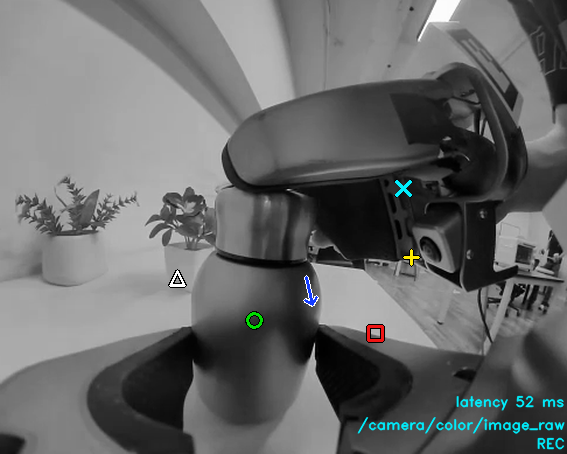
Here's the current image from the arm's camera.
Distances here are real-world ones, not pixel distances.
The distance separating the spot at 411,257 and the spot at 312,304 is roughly 114 mm.
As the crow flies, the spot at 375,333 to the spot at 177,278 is 282 mm.
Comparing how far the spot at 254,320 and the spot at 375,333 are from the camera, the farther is the spot at 375,333.
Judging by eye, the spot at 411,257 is 127 mm from the camera.
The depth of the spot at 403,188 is 119 mm.
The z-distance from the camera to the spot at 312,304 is 59 mm.
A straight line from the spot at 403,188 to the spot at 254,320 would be 132 mm long.
